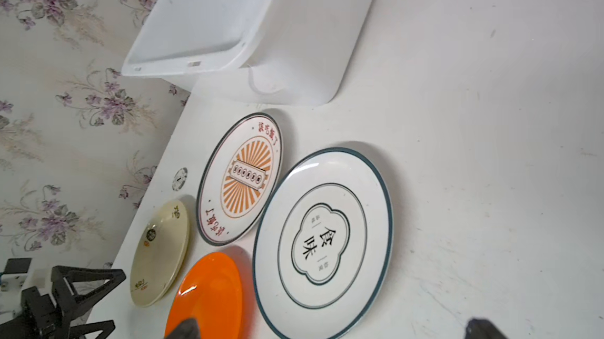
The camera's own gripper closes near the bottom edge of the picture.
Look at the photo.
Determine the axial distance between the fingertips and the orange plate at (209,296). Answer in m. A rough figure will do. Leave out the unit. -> 0.25
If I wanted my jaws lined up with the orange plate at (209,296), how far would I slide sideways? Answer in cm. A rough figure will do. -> left 15
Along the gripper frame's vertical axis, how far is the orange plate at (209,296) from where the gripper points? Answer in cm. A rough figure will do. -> down 28
